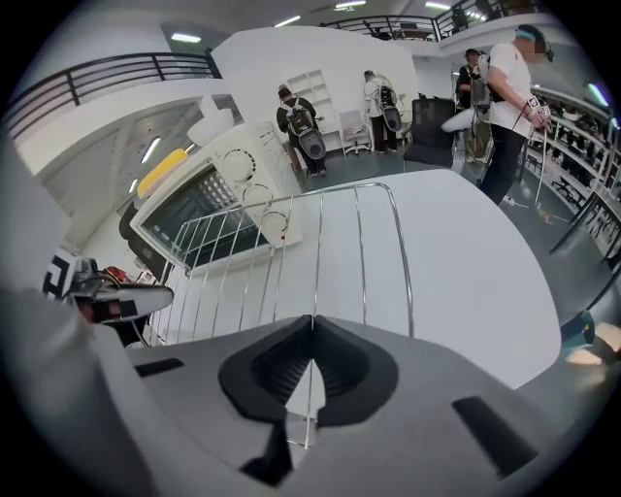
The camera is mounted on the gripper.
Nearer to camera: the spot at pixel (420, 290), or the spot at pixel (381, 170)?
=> Between the spot at pixel (381, 170) and the spot at pixel (420, 290), the nearer to the camera turns out to be the spot at pixel (420, 290).
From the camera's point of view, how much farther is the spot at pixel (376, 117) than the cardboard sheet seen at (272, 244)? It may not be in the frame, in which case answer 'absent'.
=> absent
